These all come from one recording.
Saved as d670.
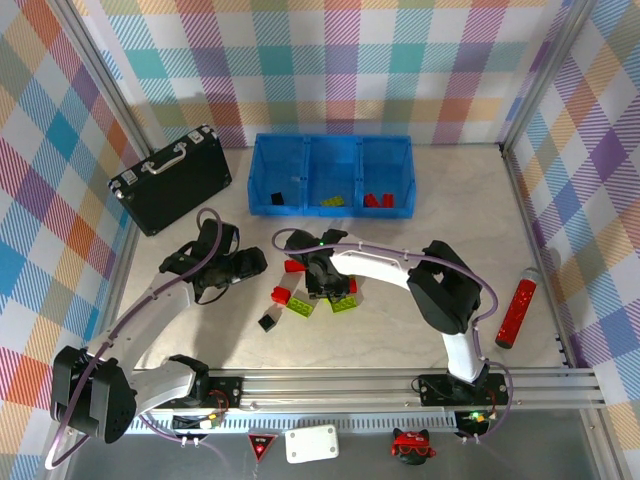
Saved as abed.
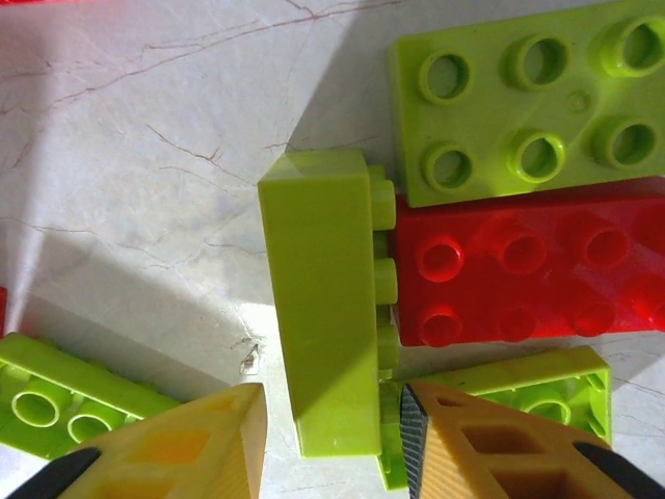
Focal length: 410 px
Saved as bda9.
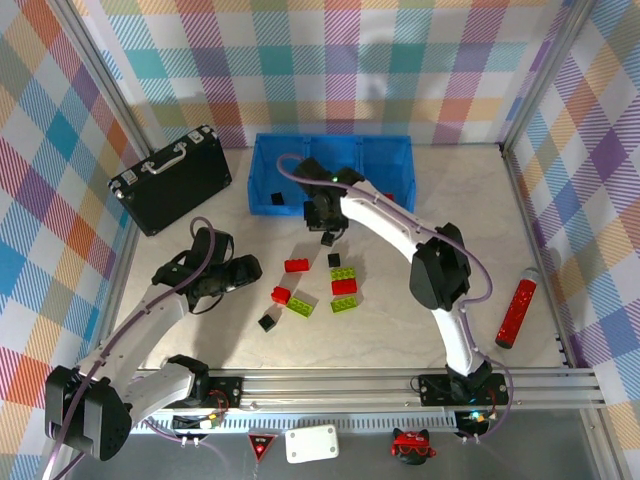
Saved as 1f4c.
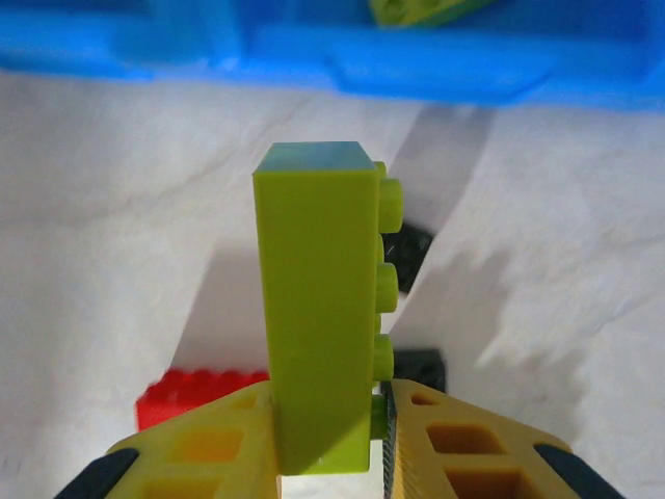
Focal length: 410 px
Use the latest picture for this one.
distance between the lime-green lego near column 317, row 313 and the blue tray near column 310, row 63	10.1 centimetres
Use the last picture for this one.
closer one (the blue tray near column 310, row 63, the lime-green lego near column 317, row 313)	the lime-green lego
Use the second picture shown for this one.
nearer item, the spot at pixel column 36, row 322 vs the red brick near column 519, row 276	the red brick near column 519, row 276
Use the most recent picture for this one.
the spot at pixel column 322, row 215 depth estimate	6.6 centimetres
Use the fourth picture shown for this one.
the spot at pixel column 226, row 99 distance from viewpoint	20.0 centimetres
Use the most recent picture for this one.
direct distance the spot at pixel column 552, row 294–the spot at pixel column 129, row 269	21.7 centimetres
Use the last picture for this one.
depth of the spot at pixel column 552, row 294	19.4 centimetres
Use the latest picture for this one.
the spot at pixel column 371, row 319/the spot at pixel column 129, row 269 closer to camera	the spot at pixel column 371, row 319
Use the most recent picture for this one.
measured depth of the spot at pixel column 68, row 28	15.2 centimetres
